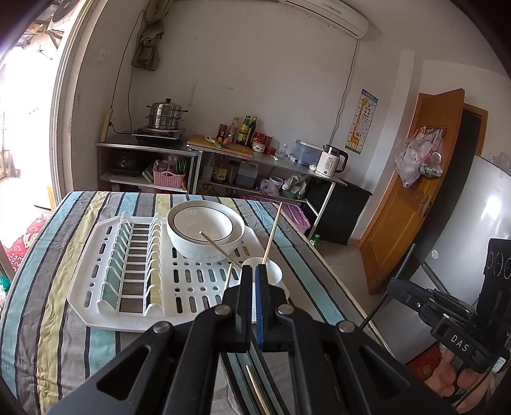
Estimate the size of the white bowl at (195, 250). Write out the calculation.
Actual size ~ 14.5 cm
Edge pixels: (166, 229), (244, 232)
Size in the image = sqrt((244 - 166)**2 + (232 - 229)**2) = 78 px
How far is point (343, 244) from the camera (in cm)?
204.1
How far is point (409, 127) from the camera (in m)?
1.362
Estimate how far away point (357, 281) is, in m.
1.537
